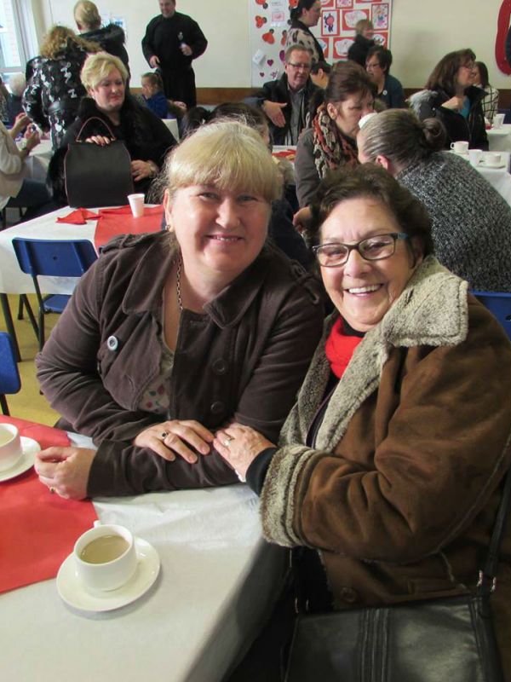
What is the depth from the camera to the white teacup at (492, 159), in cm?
387.3
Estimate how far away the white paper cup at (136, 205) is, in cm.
288.5
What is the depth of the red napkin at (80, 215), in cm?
295.3
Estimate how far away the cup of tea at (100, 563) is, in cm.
85.3
